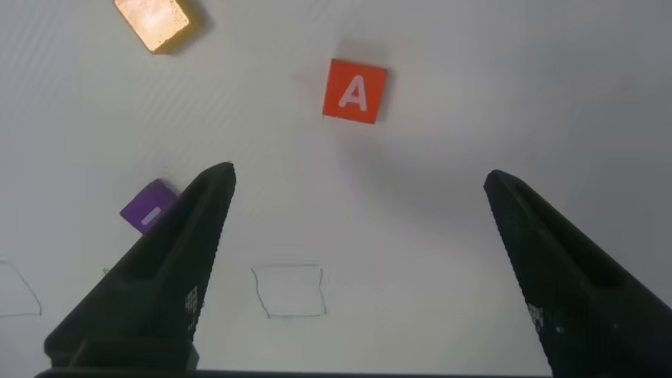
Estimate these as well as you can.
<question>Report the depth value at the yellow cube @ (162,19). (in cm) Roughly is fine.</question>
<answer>approx. 17 centimeters</answer>
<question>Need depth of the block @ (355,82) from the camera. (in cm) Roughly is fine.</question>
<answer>approx. 18 centimeters</answer>
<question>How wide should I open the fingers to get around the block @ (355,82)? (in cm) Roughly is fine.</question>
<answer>approx. 3 centimeters</answer>
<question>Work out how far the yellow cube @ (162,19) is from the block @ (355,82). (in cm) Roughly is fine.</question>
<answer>approx. 10 centimeters</answer>
